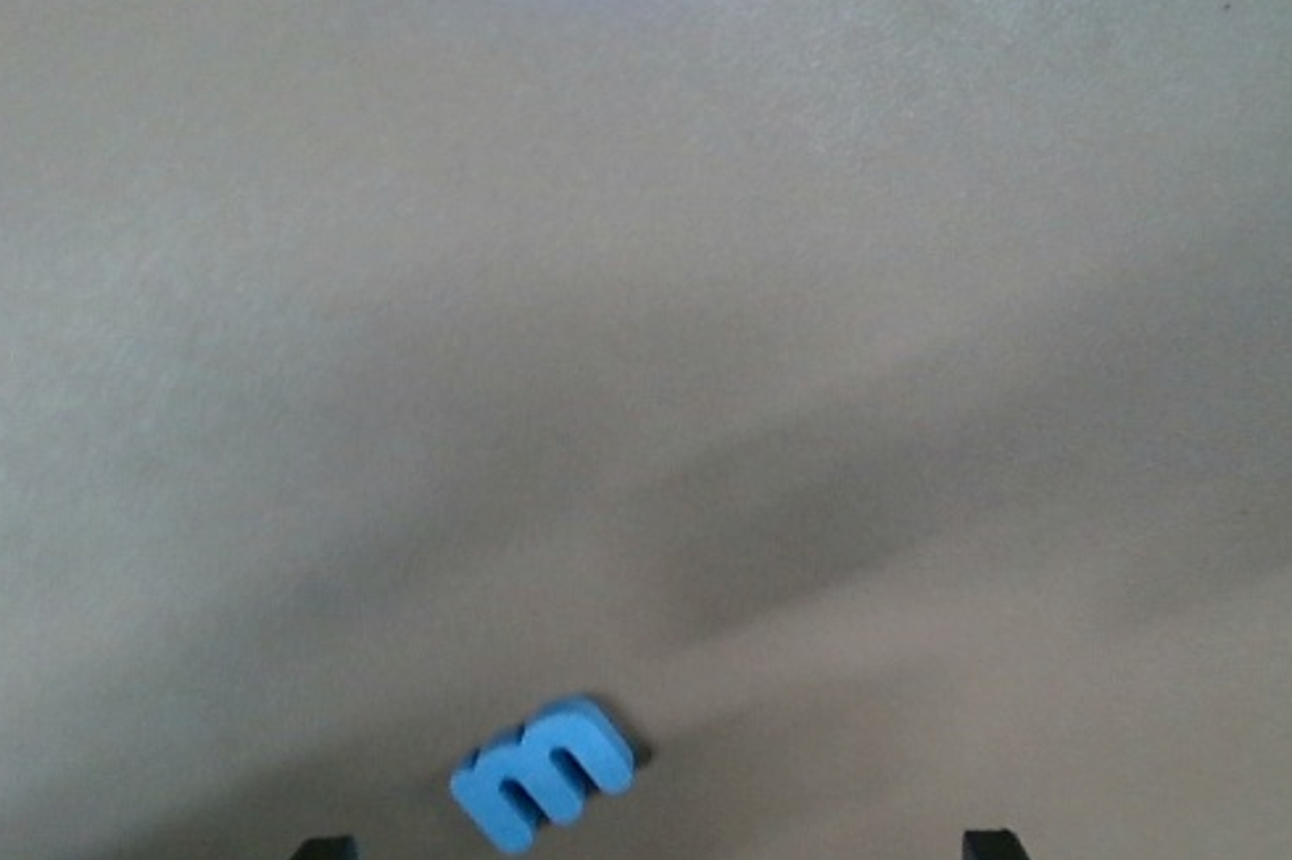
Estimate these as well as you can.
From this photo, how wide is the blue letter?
25 mm
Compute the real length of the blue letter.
37 mm
